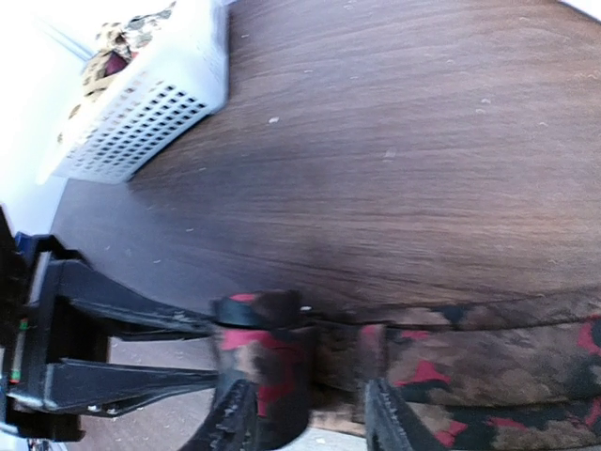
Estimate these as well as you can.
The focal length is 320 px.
(1) How far is the point at (98,232) from where the picture was taken?
A: 0.779 meters
B: 0.361 meters
Solution: B
(2) closer to camera: the point at (560,144) or the point at (100,47)?
A: the point at (100,47)
B: the point at (560,144)
Solution: B
(3) Compute the depth of the point at (357,175) in camera coordinates.
A: 0.356 meters
B: 1.258 meters
C: 0.669 meters
D: 0.190 meters
Solution: D
(4) Now find how far the point at (98,232) is from the point at (88,214).
A: 0.009 meters
B: 0.036 meters
C: 0.018 meters
D: 0.070 meters
Solution: D
(5) Please give distance of the point at (357,175) from the point at (320,237).
A: 0.043 meters
B: 0.025 meters
C: 0.014 meters
Solution: A
(6) From the camera, how far is the point at (543,141)?
A: 0.087 meters
B: 0.211 meters
C: 0.136 meters
D: 0.327 meters
Solution: C
